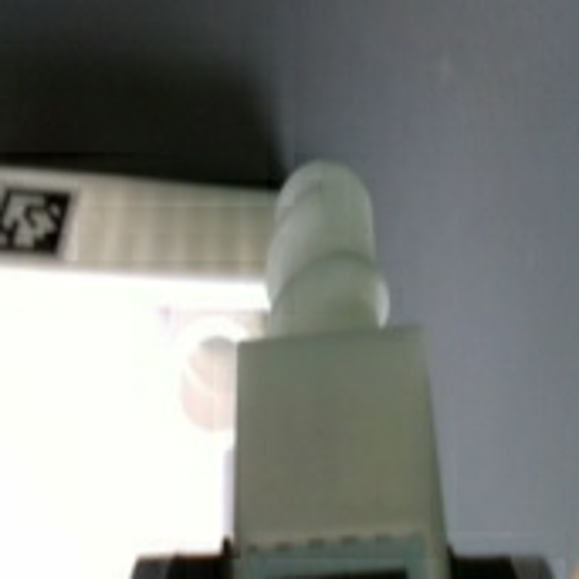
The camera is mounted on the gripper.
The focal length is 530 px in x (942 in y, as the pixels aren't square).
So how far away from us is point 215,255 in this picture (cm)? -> 17 centimeters
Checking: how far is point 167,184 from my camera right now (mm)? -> 183 millimeters
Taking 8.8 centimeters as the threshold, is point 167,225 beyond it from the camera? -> yes
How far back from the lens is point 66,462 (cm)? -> 22 centimeters
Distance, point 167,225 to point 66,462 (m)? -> 0.09 meters
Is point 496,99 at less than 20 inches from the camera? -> yes
